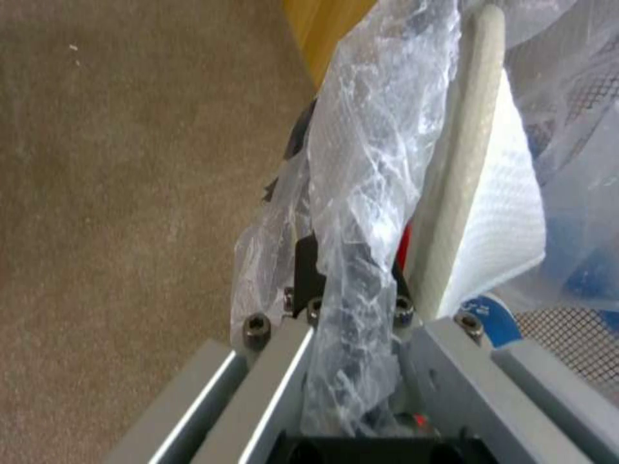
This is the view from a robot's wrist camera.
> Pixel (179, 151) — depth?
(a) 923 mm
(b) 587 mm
b
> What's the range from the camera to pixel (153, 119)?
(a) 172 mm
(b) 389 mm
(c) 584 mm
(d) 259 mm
c
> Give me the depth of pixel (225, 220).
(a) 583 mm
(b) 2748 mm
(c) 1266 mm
a
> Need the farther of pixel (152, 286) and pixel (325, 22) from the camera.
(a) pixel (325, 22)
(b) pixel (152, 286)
a
